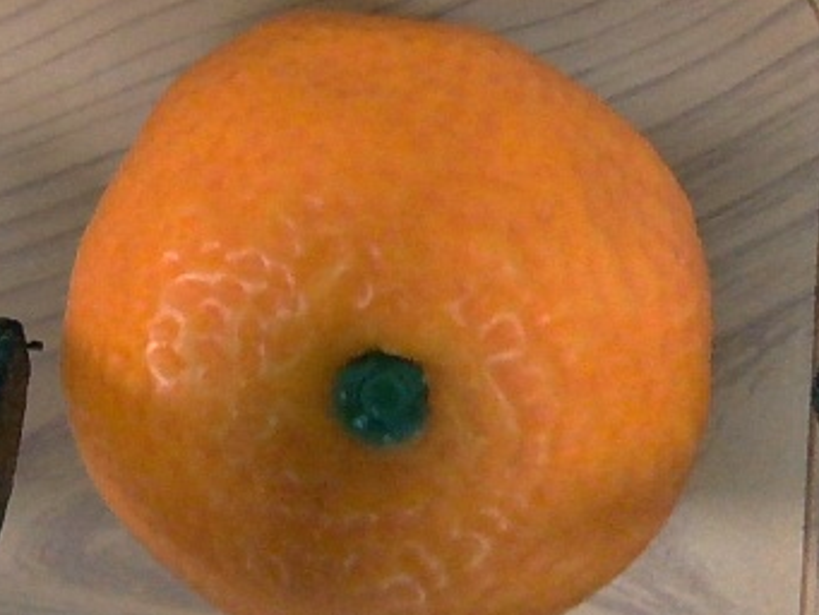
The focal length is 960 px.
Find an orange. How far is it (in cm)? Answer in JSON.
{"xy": [385, 327], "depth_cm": 8.4}
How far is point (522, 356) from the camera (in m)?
0.084
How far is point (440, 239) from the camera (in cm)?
8.5
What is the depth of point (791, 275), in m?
0.152
